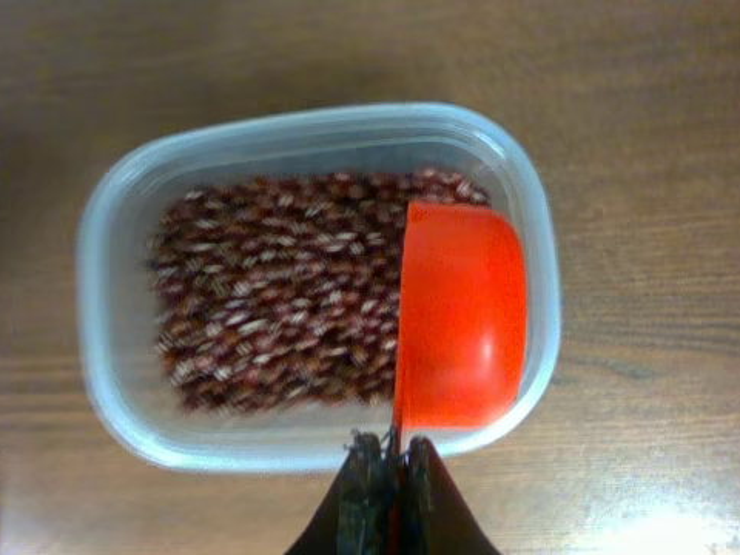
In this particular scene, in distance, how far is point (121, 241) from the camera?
18.8 cm

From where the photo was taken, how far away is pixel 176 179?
0.627ft

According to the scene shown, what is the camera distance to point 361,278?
0.630 ft

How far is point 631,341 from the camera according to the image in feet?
0.71

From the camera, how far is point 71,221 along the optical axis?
0.872ft

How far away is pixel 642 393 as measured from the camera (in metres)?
0.21

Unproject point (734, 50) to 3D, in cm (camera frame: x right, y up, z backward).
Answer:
(16.7, 10.4, -21.7)

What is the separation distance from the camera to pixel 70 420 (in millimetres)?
259

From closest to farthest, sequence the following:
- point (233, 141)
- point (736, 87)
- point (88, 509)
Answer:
1. point (233, 141)
2. point (736, 87)
3. point (88, 509)

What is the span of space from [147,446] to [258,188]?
0.10 meters

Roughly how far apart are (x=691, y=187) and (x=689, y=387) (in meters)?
0.09

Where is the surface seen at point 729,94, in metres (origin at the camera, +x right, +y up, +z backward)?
(0.164, 0.083, -0.216)

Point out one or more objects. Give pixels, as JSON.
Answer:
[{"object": "orange scoop", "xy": [463, 315]}]

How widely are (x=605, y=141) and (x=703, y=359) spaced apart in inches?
4.25

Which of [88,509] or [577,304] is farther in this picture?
[88,509]

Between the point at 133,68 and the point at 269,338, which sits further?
the point at 133,68

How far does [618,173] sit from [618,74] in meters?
0.05

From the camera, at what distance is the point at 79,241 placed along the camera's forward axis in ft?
0.87
